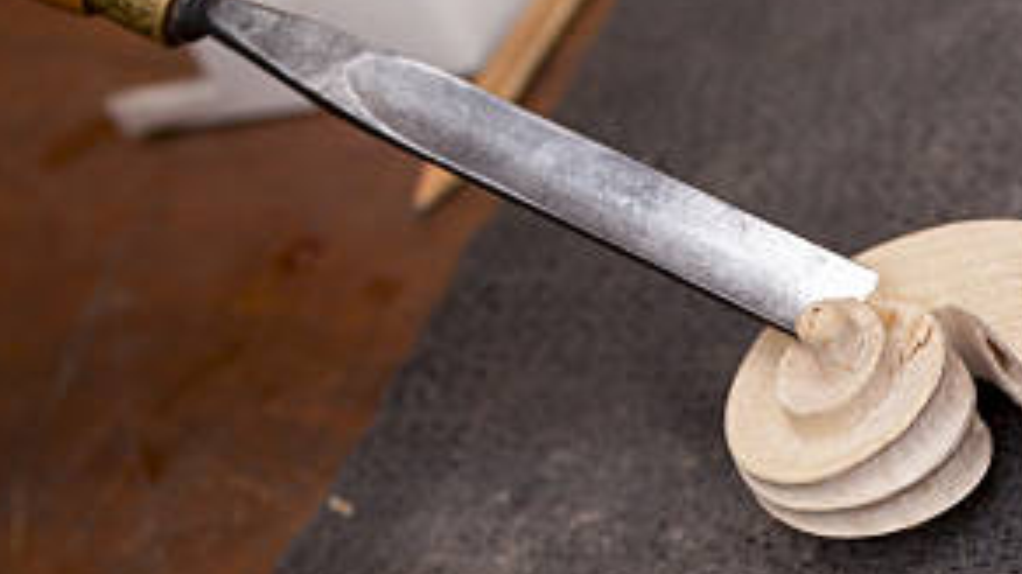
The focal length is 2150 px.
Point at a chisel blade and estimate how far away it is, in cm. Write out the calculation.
Position in the image: (547, 162)
Edge pixels: (204, 15), (862, 295)
Size in pixels = √((862 - 204)² + (295 - 15)²) = 715 px
Physical size ≈ 10.2 cm
Distance from the camera = focal length × physical size / size in pixels = 2150 × 10.2 / 715 = 30.7 cm
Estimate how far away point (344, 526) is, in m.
0.351
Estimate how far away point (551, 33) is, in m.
0.425
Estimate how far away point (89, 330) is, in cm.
41.1
